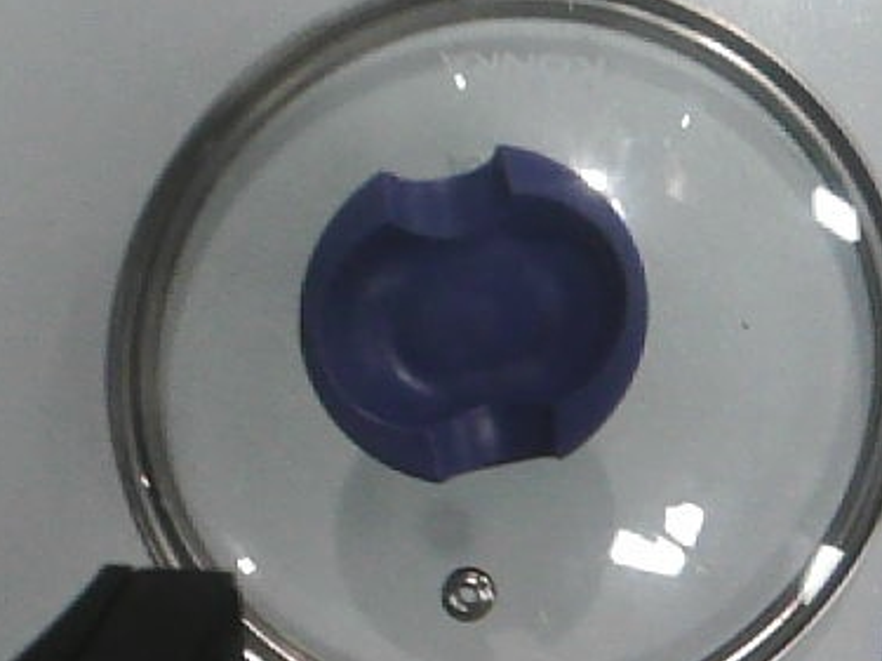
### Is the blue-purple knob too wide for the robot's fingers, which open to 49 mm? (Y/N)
Y

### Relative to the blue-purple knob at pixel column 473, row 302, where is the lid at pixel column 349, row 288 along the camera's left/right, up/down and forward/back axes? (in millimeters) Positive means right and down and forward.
-22, -2, -3

